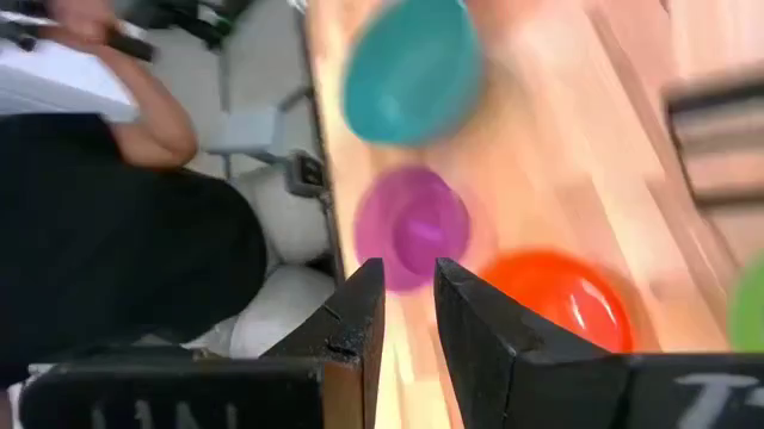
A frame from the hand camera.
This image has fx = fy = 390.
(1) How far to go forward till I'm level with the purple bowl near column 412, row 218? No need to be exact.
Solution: Close to 0.27 meters.
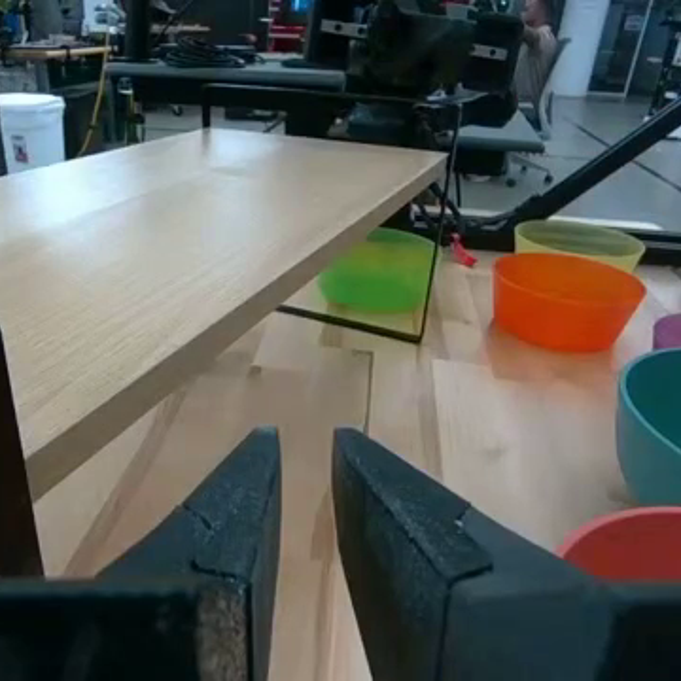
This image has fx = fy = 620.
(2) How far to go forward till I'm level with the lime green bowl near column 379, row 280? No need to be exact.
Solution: Close to 0.42 meters.
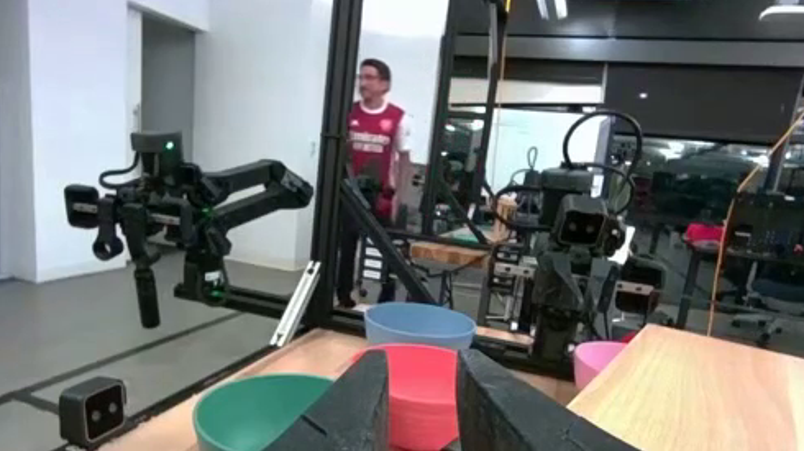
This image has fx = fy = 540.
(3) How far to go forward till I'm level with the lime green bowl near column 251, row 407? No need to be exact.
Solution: Close to 0.30 meters.
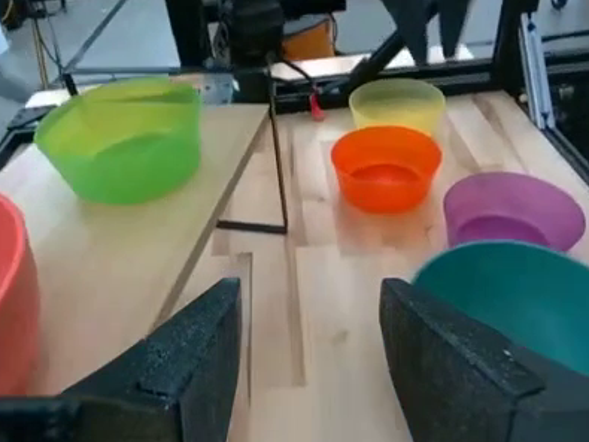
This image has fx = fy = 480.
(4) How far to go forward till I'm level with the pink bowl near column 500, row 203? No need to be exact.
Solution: Close to 0.36 meters.
